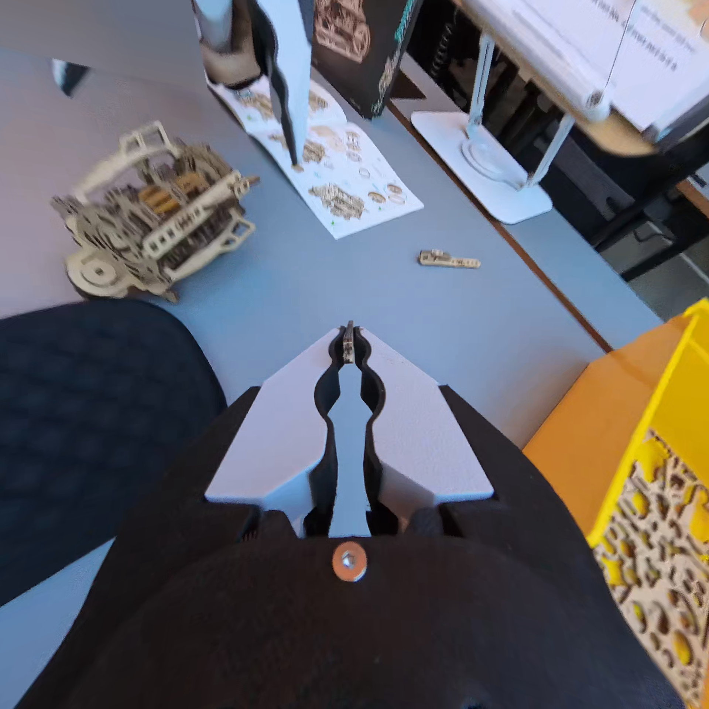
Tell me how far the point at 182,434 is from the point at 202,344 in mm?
66

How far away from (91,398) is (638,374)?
34.3 cm

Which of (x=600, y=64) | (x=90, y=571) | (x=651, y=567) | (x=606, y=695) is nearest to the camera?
(x=606, y=695)

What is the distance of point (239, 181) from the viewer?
18.0cm

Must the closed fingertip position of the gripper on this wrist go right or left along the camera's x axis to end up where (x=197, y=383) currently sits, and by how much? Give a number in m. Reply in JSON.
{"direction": "left", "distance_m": 0.089}

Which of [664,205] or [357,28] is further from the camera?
[664,205]

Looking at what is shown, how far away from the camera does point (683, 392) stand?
28.2 centimetres

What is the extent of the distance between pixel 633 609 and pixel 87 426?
367 mm

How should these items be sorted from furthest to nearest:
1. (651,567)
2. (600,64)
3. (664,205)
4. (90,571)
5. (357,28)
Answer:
(664,205) → (357,28) → (600,64) → (651,567) → (90,571)

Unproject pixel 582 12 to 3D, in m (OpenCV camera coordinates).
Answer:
(0.211, -0.315, 0.275)

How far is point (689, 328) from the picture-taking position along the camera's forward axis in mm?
222

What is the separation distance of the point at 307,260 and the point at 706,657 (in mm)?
418

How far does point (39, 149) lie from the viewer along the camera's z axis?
219mm

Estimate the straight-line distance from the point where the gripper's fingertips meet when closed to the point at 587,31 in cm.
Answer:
37.8

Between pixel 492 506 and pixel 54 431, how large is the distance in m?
0.188

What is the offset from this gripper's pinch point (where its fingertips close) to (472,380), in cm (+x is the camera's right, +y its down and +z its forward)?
(10.7, 3.6, 11.2)

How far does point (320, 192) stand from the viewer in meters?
0.302

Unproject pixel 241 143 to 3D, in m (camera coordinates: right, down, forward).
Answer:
(-0.112, -0.209, 0.295)

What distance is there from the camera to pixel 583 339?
1.149 ft

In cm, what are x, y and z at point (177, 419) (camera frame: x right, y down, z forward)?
(-9.5, 3.5, 16.0)

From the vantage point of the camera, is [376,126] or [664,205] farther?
[664,205]

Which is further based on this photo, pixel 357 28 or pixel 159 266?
pixel 357 28

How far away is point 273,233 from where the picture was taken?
26.1cm

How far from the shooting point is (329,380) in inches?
4.03

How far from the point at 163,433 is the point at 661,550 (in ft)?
1.244

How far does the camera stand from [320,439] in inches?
3.05

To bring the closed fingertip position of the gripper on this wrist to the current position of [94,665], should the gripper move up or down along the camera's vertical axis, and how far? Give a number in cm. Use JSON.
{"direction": "down", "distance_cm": 5.5}
